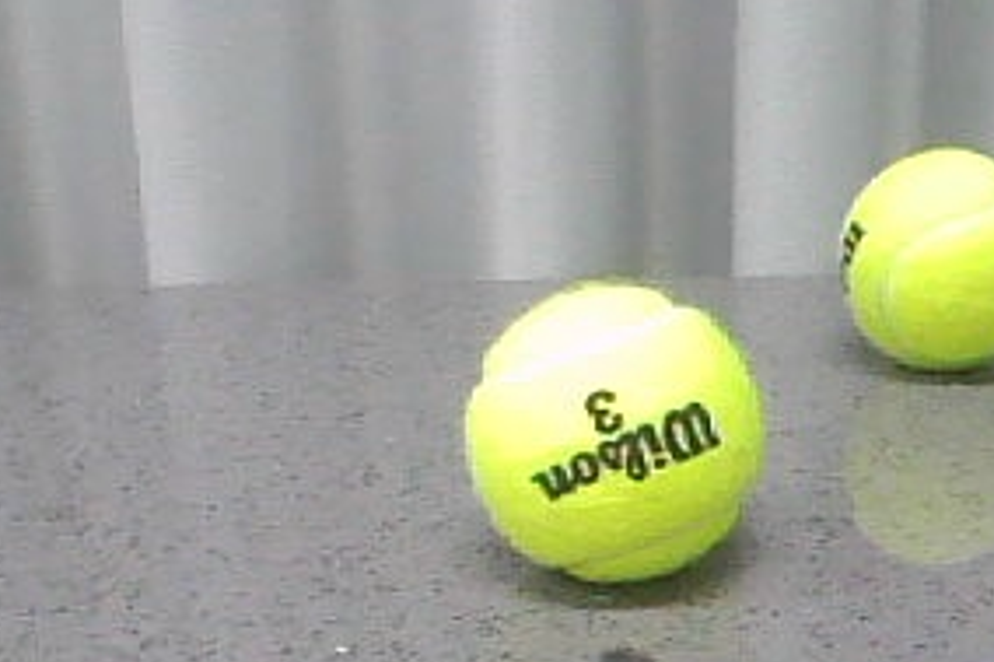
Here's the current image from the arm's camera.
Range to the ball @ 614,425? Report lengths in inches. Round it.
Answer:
around 14 in
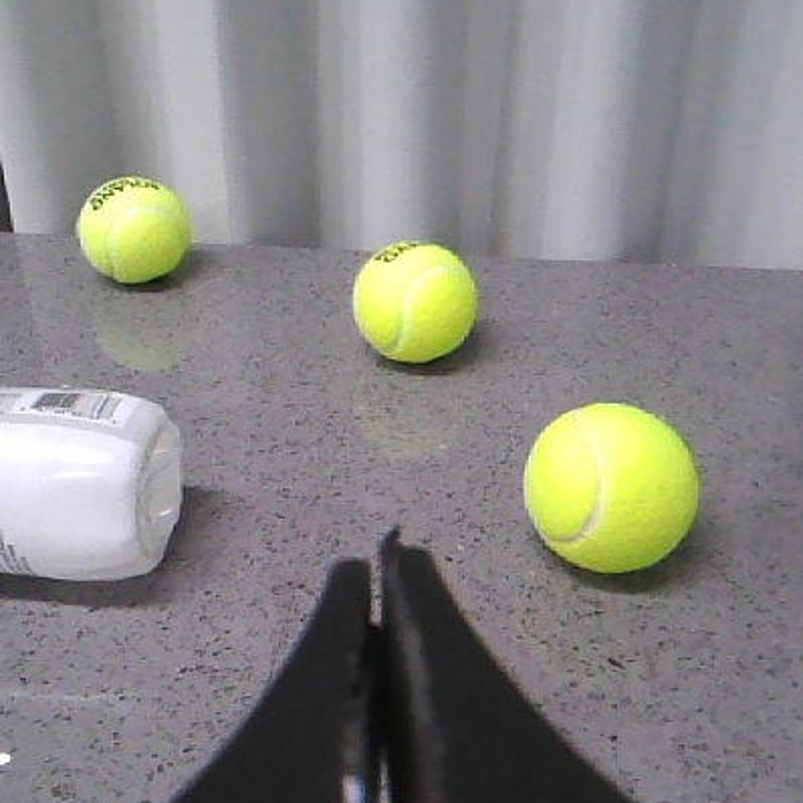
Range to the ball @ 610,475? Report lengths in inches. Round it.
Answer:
around 14 in
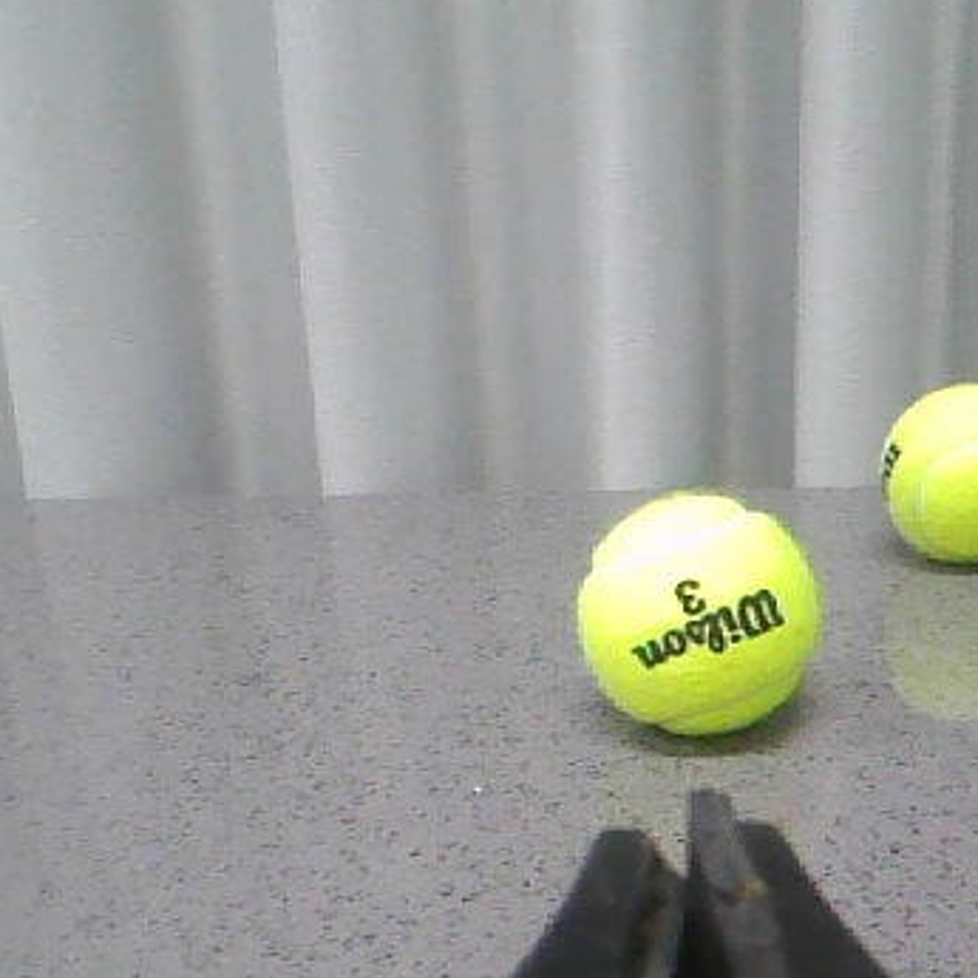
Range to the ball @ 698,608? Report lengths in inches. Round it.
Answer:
around 14 in
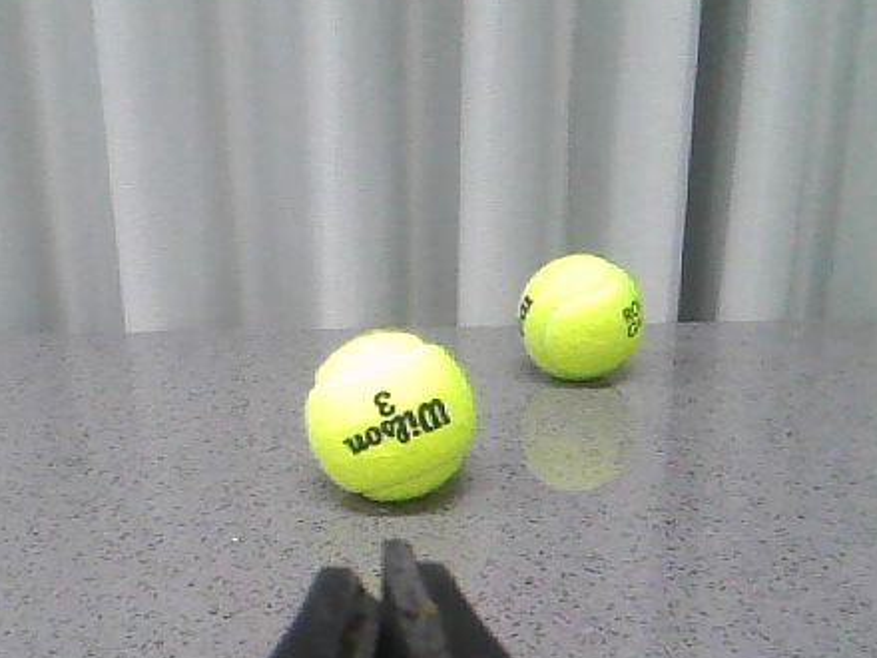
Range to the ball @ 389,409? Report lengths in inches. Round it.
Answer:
around 14 in
